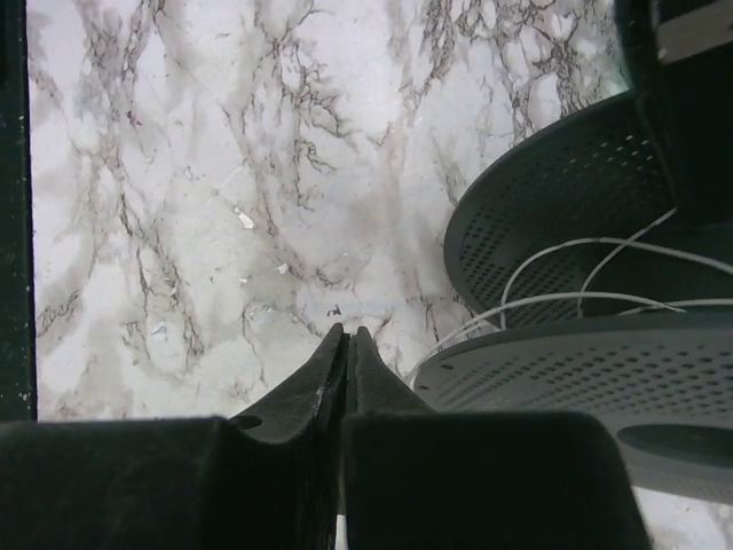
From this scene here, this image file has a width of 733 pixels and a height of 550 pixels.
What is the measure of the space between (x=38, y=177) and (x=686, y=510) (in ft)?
1.623

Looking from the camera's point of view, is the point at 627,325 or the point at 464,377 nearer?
the point at 627,325

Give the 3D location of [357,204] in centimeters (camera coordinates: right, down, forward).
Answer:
(-0.8, -5.0, 30.8)

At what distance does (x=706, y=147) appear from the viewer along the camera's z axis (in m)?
0.101

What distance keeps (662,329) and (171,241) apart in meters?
0.300

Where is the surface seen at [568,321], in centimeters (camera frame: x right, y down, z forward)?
(4.3, 0.9, 9.7)

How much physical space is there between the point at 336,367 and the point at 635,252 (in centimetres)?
11.7

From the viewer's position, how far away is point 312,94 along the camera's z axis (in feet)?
1.033

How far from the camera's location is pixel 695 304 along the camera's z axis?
0.135 metres

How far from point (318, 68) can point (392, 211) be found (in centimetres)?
11.6

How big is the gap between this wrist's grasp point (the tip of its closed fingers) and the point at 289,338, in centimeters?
16.2

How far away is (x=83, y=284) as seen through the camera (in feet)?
1.018

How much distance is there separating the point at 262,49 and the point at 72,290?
0.709 ft

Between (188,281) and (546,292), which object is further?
(188,281)

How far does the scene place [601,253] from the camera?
0.163m

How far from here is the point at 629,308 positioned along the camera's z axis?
154 millimetres

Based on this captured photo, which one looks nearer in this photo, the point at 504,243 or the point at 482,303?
the point at 504,243

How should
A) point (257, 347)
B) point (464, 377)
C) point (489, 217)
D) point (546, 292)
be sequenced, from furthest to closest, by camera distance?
point (257, 347), point (546, 292), point (489, 217), point (464, 377)

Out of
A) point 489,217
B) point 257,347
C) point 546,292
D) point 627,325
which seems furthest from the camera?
point 257,347

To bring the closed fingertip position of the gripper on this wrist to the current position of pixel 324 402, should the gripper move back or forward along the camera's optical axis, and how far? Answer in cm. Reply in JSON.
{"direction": "back", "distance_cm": 6.4}

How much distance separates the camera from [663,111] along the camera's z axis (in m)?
0.091

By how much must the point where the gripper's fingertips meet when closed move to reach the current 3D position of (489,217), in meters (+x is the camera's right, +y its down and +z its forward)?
(0.050, -0.042, 0.017)

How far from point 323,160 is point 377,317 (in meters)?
0.114

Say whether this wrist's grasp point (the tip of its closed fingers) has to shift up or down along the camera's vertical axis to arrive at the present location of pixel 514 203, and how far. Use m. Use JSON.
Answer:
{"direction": "up", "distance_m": 0.046}

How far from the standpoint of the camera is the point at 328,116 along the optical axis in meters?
0.313

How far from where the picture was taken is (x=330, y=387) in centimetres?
9.3

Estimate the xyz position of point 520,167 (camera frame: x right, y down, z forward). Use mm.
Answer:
(48, -35, 143)
